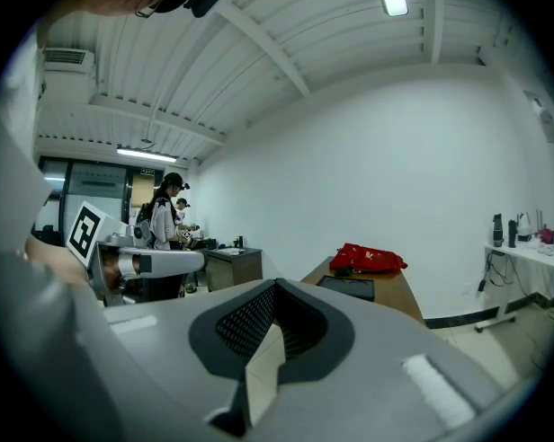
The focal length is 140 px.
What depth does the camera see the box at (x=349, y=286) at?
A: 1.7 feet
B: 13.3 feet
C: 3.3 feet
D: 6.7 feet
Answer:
A
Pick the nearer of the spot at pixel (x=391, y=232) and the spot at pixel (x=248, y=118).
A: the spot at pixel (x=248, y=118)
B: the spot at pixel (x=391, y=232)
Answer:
B
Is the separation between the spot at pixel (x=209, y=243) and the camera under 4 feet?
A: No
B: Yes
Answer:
A
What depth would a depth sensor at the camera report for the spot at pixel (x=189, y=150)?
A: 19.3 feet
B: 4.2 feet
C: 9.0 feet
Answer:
C
